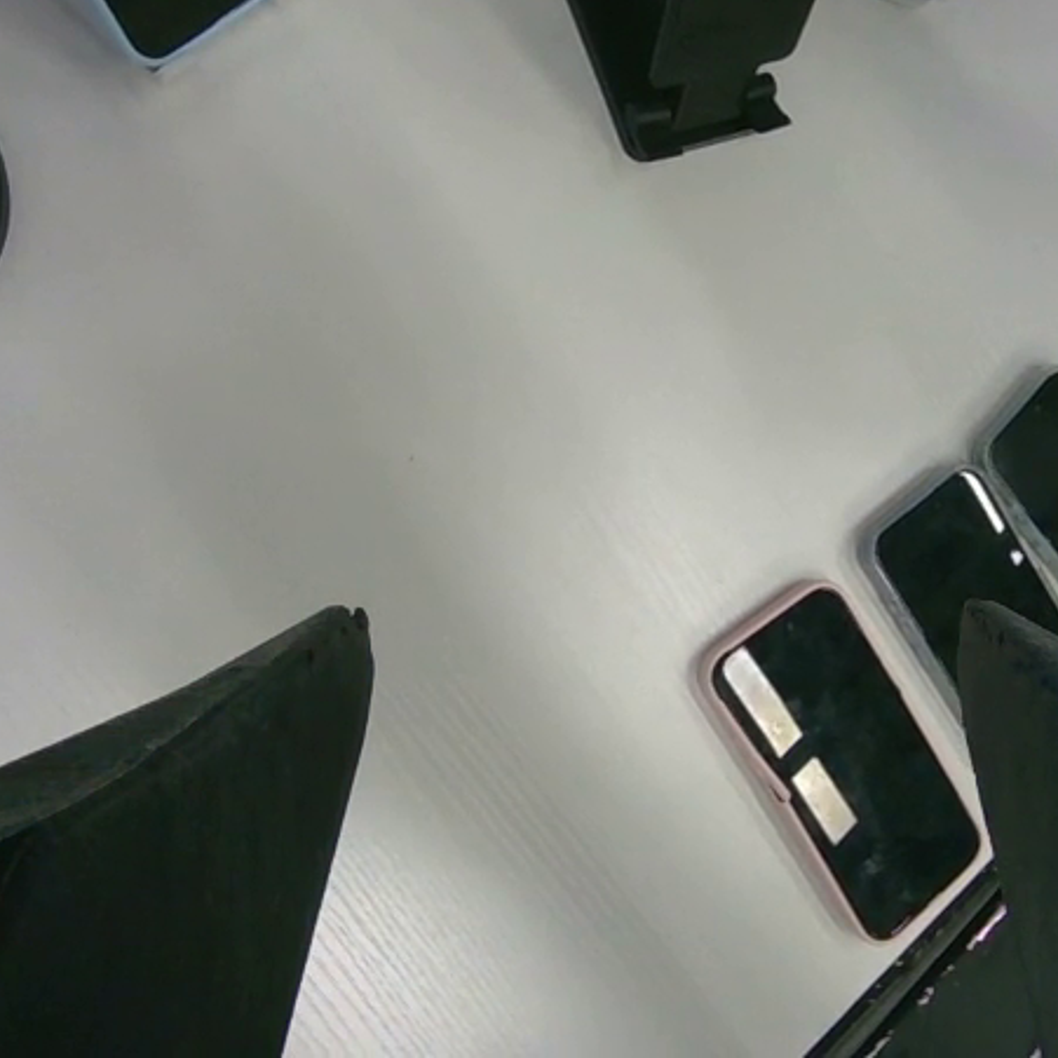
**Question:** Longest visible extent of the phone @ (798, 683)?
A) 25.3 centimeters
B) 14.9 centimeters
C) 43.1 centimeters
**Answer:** B

